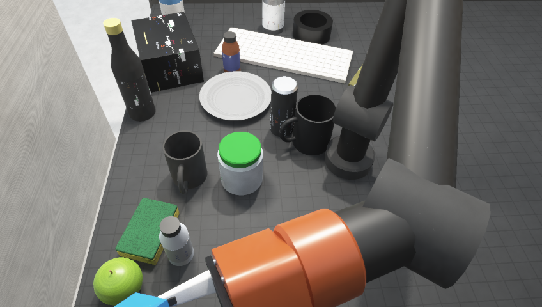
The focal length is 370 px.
Camera distance of the box at (167, 51), in centimeters? Answer in JSON. Answer: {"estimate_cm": 84.2}
Out of the sponge at (145, 231) and the mug at (310, 131), which is closer in? Answer in JSON. Answer: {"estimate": "sponge"}
Camera-to-keyboard at (291, 55) range, in centimeters? Answer in JSON. Answer: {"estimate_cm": 97.8}
